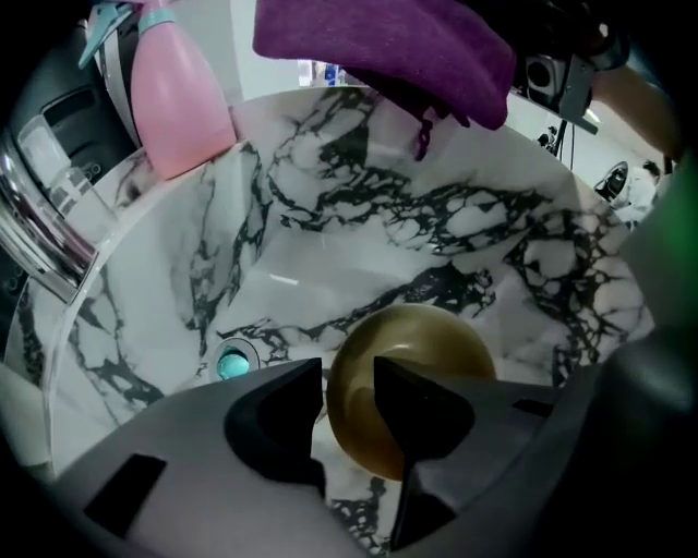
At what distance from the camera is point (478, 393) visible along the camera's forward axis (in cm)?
4.6
